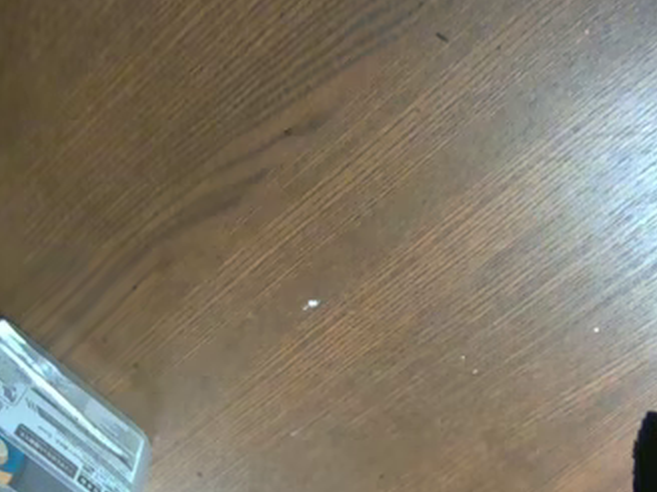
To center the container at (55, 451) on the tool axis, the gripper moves 9.2 centimetres to the left and 12.8 centimetres down.
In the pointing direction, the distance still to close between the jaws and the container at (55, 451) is 13.3 centimetres.
